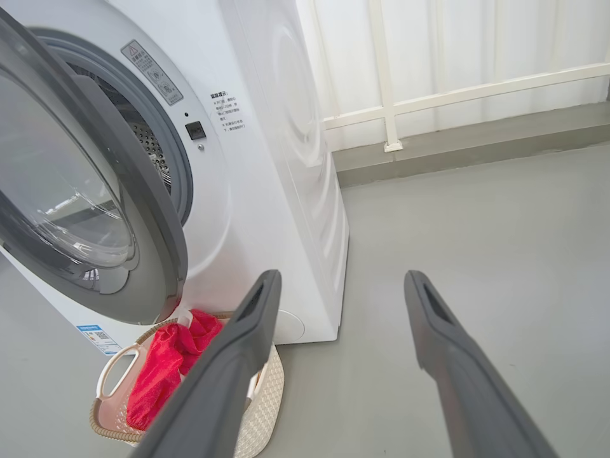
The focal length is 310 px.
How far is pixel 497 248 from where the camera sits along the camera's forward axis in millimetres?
729

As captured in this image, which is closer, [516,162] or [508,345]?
[508,345]

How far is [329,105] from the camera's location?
1.227m

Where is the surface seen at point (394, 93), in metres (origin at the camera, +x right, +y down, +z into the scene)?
(0.345, -0.524, 1.178)

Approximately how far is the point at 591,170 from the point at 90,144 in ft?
3.962

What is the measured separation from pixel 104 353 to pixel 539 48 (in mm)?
1657

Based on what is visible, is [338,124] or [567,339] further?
[338,124]

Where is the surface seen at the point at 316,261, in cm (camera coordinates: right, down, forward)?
(2.1, 5.9, 56.5)

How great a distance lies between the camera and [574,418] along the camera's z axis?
40.5 cm

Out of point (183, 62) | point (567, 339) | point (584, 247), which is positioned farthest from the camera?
point (584, 247)

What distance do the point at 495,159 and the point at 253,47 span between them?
3.318 ft

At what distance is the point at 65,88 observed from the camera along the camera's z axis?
0.274 metres

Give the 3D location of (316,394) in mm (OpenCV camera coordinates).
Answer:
(21, 299, 565)

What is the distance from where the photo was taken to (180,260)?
39.2 centimetres

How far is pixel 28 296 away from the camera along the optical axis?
1.264 m

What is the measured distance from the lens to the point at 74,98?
27.6cm

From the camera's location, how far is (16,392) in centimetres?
82.7

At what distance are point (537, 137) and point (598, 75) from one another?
1.076ft

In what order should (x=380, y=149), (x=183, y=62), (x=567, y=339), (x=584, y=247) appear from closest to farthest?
(x=183, y=62), (x=567, y=339), (x=584, y=247), (x=380, y=149)

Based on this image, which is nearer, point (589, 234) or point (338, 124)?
point (589, 234)

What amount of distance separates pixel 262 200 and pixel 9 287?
1.531 metres

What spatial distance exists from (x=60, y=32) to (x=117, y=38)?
0.073m

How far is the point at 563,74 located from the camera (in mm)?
1010
